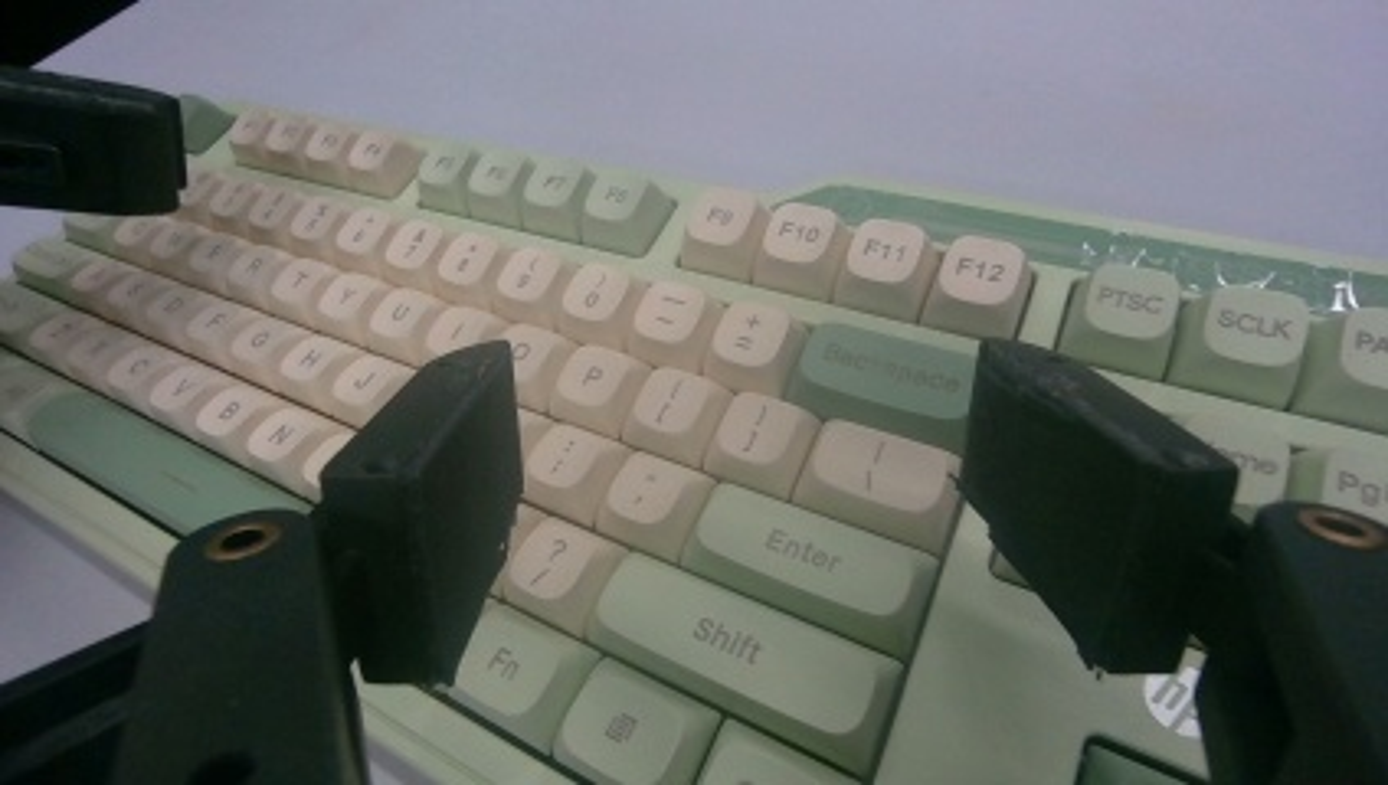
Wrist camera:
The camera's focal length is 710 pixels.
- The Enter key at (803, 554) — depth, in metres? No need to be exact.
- 0.12 m.
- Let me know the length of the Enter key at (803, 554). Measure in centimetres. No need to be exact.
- 4 cm.
